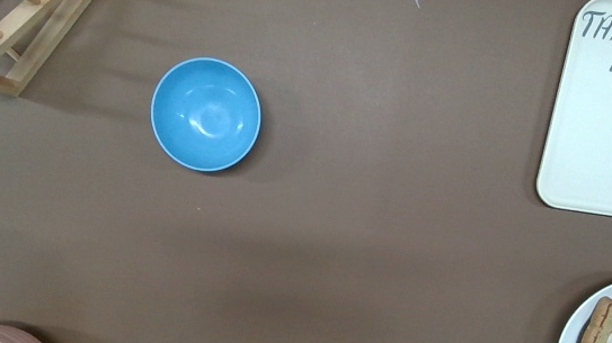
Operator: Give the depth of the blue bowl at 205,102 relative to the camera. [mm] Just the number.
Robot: 557
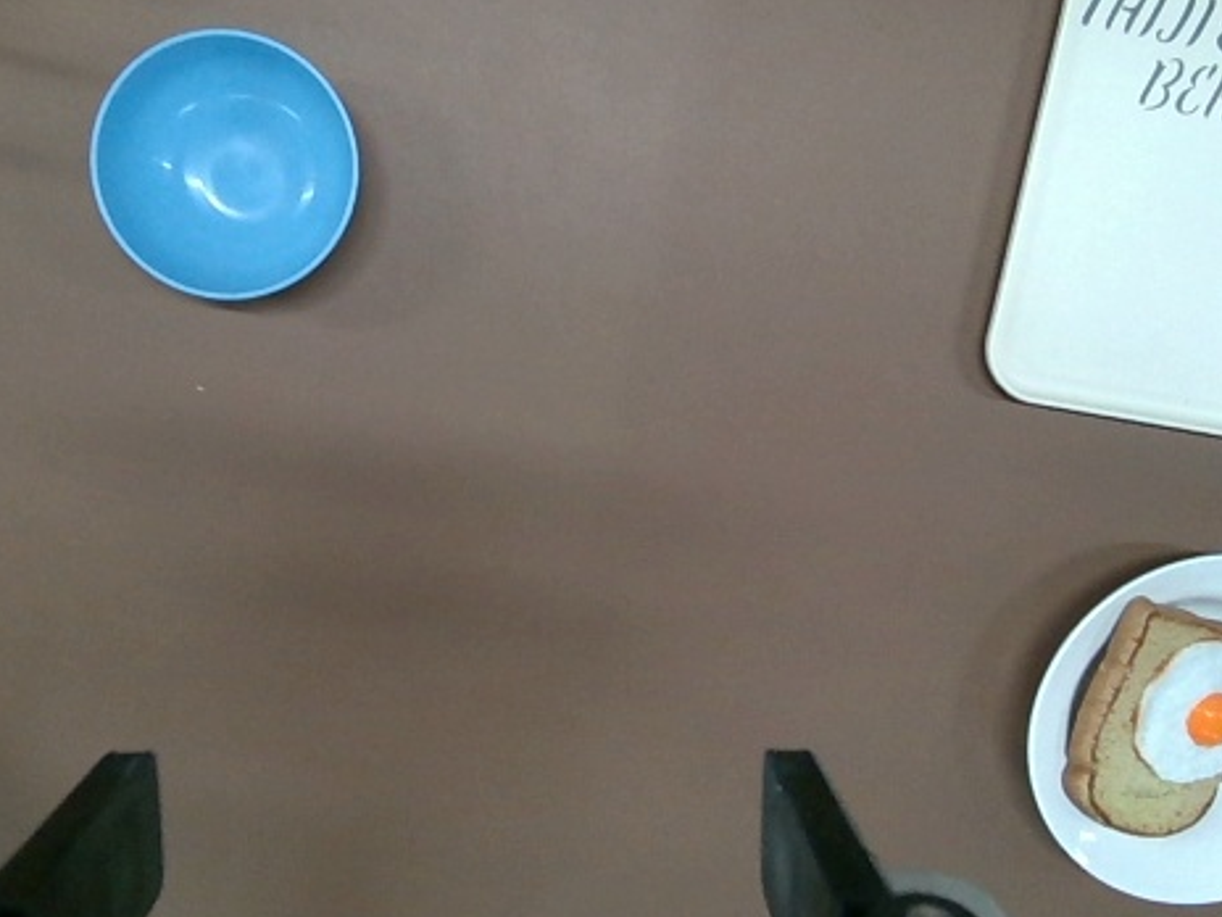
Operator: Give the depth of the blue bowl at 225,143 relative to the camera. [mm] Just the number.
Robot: 545
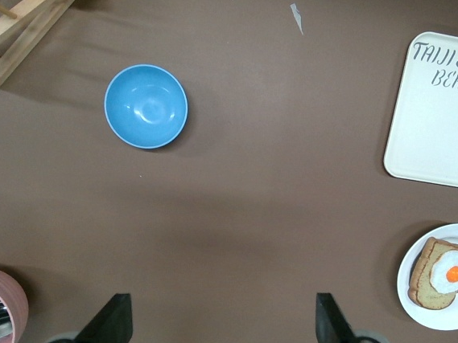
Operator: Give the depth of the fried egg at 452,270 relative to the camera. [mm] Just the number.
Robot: 582
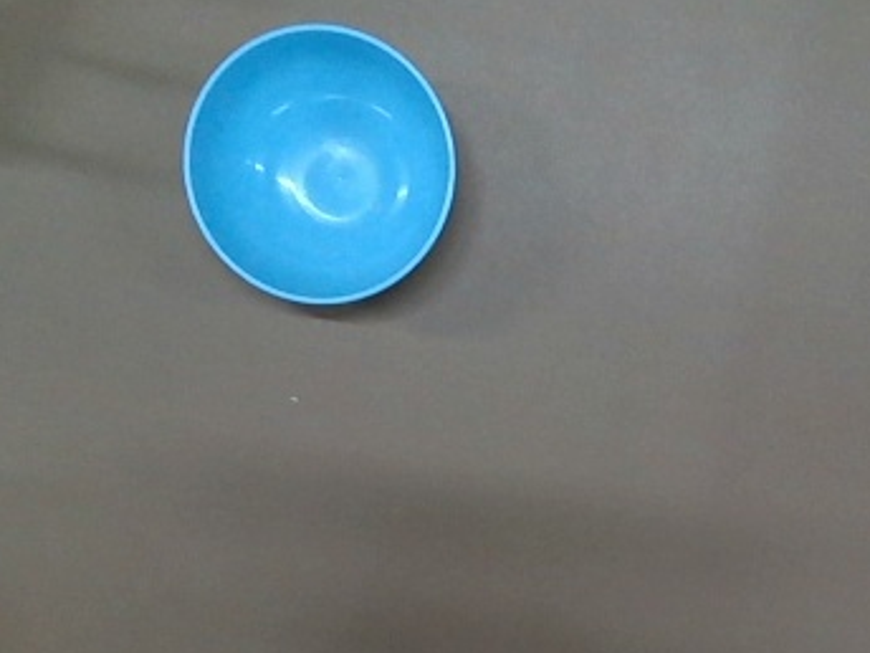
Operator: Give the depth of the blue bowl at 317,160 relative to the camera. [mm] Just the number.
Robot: 515
